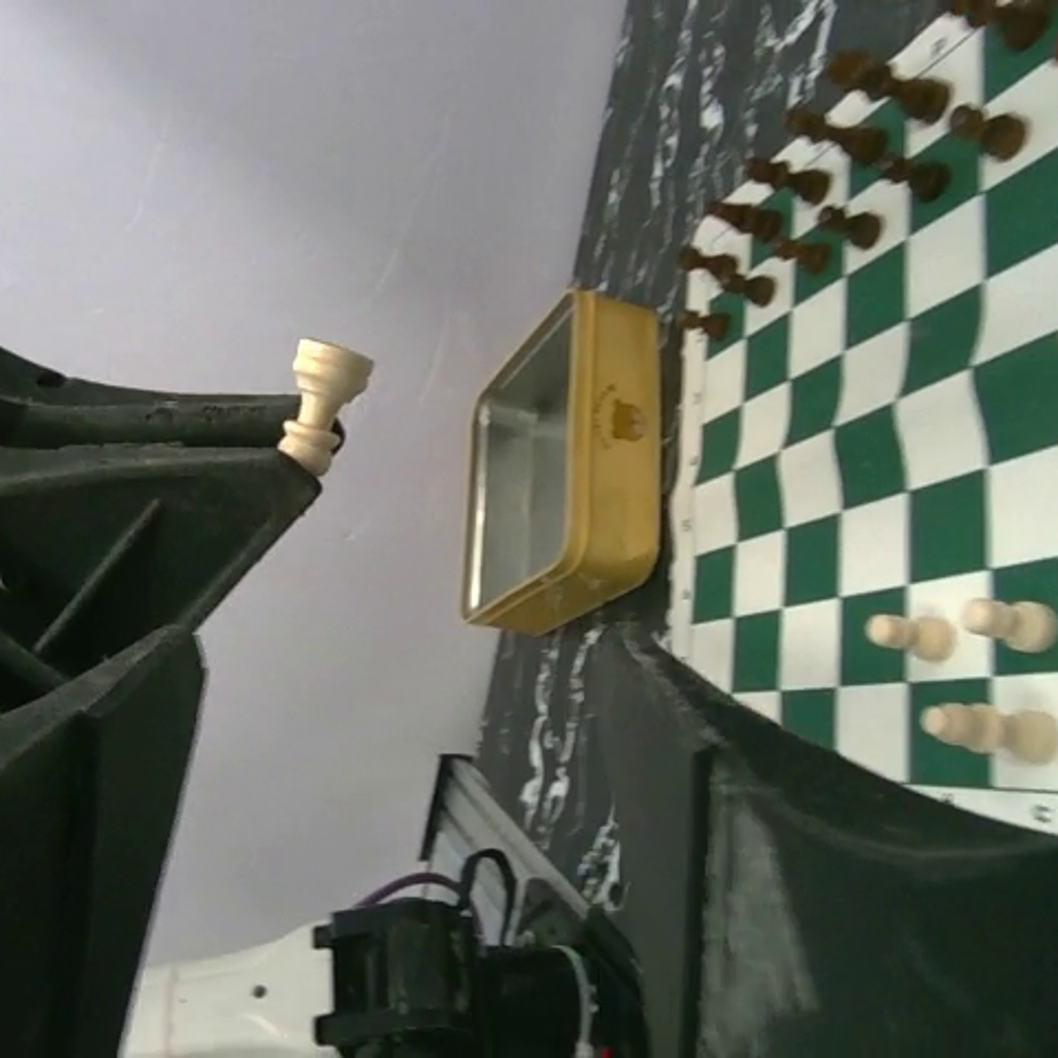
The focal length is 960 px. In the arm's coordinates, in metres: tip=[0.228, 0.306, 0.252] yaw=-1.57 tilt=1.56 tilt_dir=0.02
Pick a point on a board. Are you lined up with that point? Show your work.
Board: pixel (1017, 408)
Going straight down, the gripper lands: right of the picture
Offset right in the picture ≈ -0.032 m
Offset up in the picture ≈ 0.156 m
Picture right, in the arm's axes = (cos(yaw), sin(yaw)) = (cos(-1.57), sin(-1.57)) = (0.001, -1.000)
Picture up, in the arm's axes = (-sin(yaw), cos(yaw)) = (1.000, 0.001)
Move = offset right × picture right + offset up × picture up = -0.032 × (0.001, -1.000) + 0.156 × (1.000, 0.001) = (0.156, 0.032) m
New position = tip + move = (0.228, 0.306) + (0.156, 0.032) = (0.384, 0.338) m
Length of the move = √(0.156² + 0.032²) = 0.159 m
Lined up (within 0.02 m)? 0.159 ≥ 0.02, so no
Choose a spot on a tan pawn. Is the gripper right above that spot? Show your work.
Tan pawn: pixel (1017, 622)
Going straight down, the gripper lands: right of the picture
Offset right in the picture ≈ -0.059 m
Offset up in the picture ≈ 0.084 m
Picture right, in the arm's axes = (cos(yaw), sin(yaw)) = (cos(-1.57), sin(-1.57)) = (0.001, -1.000)
Picture up, in the arm's axes = (-sin(yaw), cos(yaw)) = (1.000, 0.001)
Move = offset right × picture right + offset up × picture up = -0.059 × (0.001, -1.000) + 0.084 × (1.000, 0.001) = (0.084, 0.059) m
New position = tip + move = (0.228, 0.306) + (0.084, 0.059) = (0.312, 0.365) m
Length of the move = √(0.084² + 0.059²) = 0.103 m
Lined up (within 0.02 m)? 0.103 ≥ 0.02, so no
